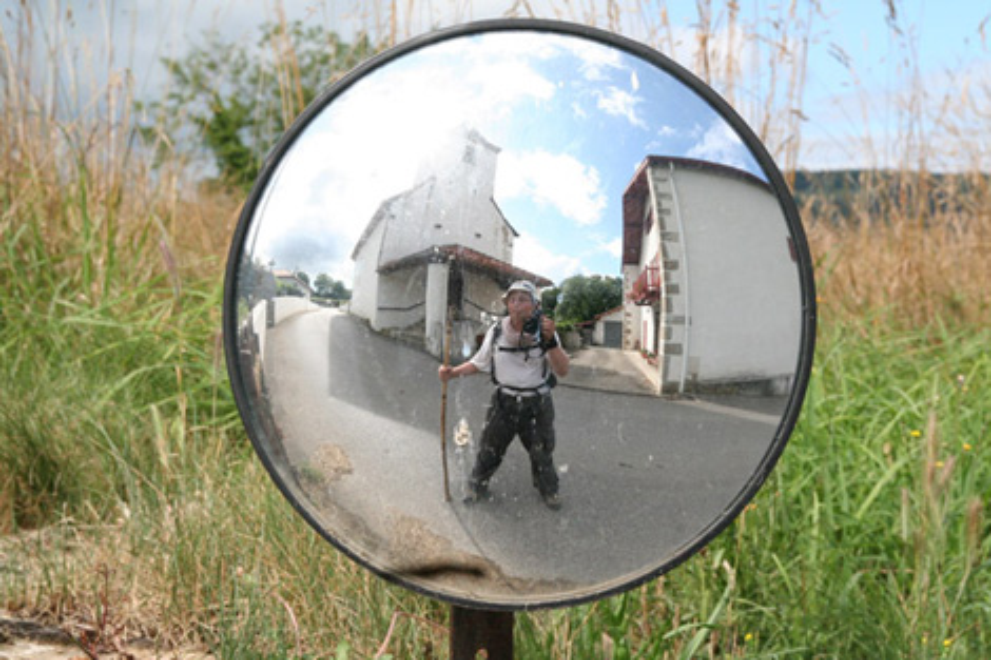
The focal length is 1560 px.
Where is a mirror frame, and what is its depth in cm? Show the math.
Position in the image: (667, 70)
Opposite edges: (237, 230), (814, 340)
Apparent size = √((814 - 237)² + (340 - 230)²) = 587 px
True size ≈ 60.0 cm
Distance = focal length · true size / apparent size = 1560 · 60.0 / 587 = 159.5 cm
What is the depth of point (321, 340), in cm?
159.6
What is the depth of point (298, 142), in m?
1.596
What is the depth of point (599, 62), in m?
1.555
